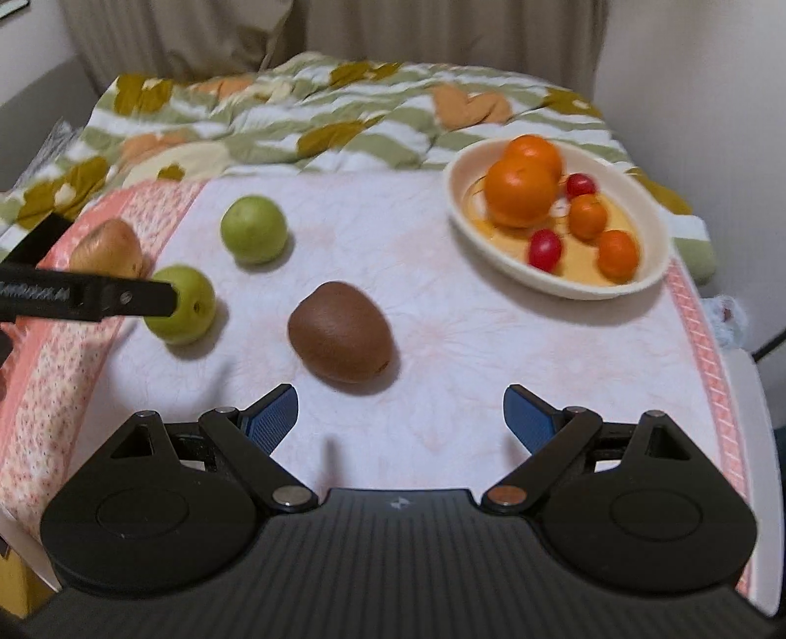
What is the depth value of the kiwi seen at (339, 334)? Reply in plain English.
The distance from the camera to the kiwi seen at (339, 334) is 7.5 in.
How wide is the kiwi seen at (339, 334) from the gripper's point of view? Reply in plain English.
The breadth of the kiwi seen at (339, 334) is about 2.0 in.
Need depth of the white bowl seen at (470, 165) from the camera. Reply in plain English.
Relative to the camera, the white bowl seen at (470, 165) sits at a depth of 12.0 in.
